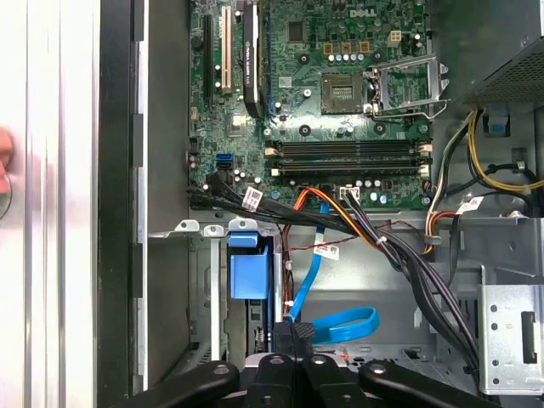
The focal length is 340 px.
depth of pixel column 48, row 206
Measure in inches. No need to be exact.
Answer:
15 inches
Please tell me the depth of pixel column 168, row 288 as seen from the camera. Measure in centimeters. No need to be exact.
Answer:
29 centimeters
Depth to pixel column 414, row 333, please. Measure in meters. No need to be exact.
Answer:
0.34 meters
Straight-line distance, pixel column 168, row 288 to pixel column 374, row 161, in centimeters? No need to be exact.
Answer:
22 centimeters
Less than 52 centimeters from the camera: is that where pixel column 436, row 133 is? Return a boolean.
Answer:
True
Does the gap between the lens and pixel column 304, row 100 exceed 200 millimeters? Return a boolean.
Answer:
True
